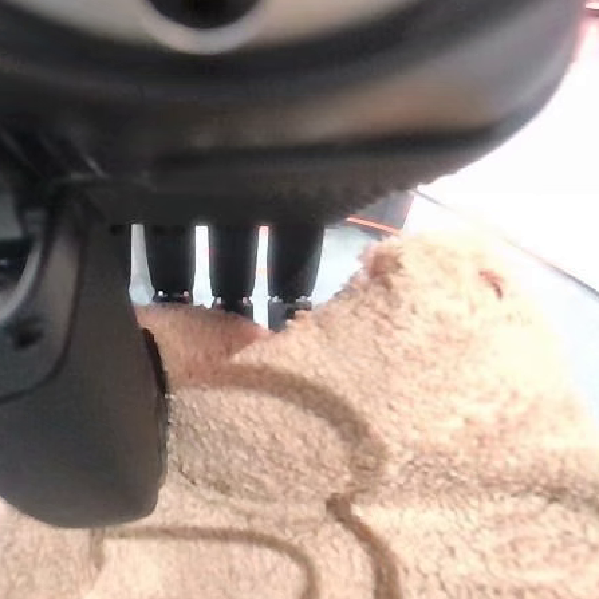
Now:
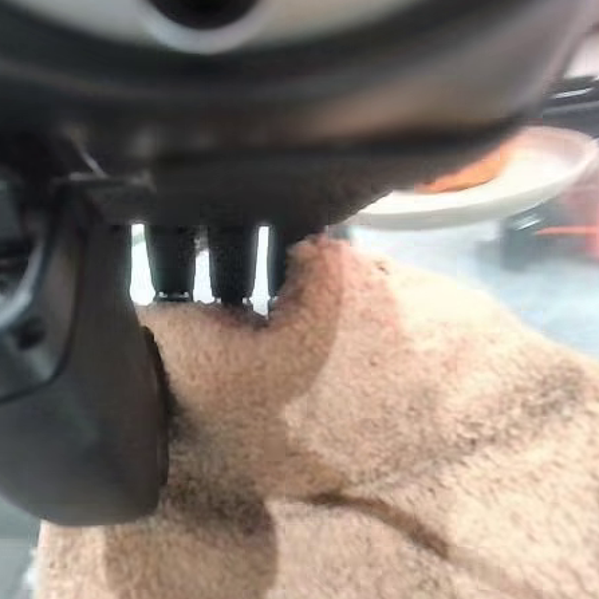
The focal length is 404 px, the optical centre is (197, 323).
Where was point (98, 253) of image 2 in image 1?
on the gripper
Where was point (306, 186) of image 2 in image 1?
on the gripper
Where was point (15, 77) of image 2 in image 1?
on the gripper
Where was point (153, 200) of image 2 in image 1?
on the gripper
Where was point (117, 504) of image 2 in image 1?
on the gripper
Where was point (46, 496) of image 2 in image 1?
on the gripper
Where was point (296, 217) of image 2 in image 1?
on the gripper
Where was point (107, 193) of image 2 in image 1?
on the gripper
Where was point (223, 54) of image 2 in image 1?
on the gripper
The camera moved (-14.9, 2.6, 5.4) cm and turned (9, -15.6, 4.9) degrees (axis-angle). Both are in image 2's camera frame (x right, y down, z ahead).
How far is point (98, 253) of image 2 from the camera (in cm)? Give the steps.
Same point in image 1: it moves with the camera, so can't triangulate
Estimated depth ≈ 6.3 cm
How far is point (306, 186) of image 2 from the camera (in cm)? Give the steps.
Same point in image 1: it moves with the camera, so can't triangulate
Estimated depth ≈ 6.4 cm
